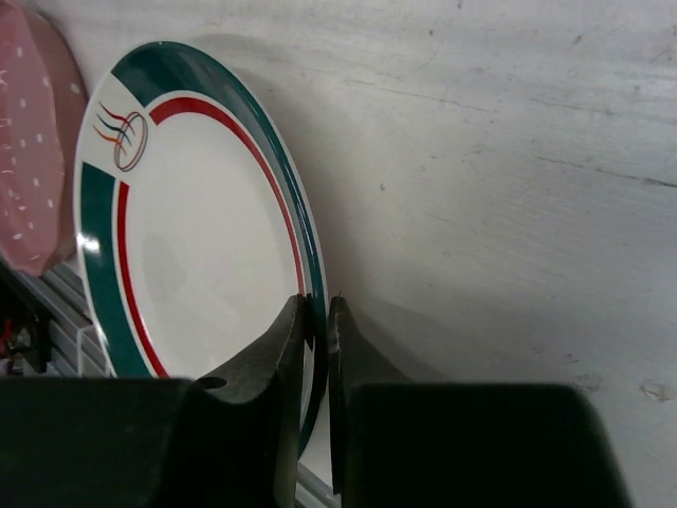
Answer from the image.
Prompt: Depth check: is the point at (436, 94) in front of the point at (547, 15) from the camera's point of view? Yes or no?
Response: No.

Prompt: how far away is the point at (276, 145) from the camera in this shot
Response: About 5.6in.

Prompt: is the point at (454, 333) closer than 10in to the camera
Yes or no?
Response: Yes.

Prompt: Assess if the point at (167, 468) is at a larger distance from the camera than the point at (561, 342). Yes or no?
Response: No.

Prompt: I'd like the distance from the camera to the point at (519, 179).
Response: About 4.6in.

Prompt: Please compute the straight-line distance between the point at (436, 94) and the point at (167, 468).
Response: About 4.9in.

